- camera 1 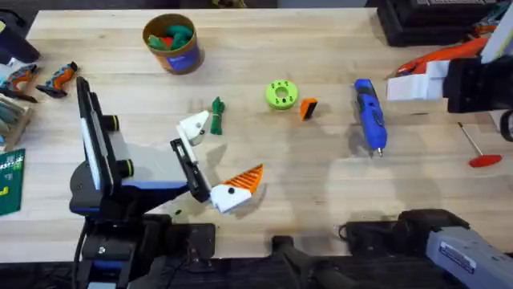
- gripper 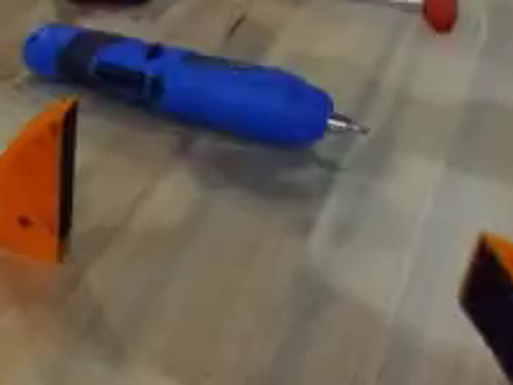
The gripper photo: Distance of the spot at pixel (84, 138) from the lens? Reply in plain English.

Judging by eye, the spot at pixel (84, 138) is 52.4 cm from the camera.

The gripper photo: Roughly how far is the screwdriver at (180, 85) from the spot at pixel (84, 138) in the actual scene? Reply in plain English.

The distance separating the screwdriver at (180, 85) and the spot at pixel (84, 138) is roughly 6.8 cm.

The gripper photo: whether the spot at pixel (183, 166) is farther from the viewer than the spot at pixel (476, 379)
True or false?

true

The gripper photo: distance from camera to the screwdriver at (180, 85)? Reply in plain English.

The screwdriver at (180, 85) appears at a camera distance of 53.2 cm.

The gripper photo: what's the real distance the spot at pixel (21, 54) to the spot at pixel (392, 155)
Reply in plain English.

Taking depth into account, the spot at pixel (21, 54) and the spot at pixel (392, 155) are 25.0 cm apart.

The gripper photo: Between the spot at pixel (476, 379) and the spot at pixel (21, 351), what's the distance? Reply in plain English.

The spot at pixel (476, 379) and the spot at pixel (21, 351) are 20.7 cm apart.

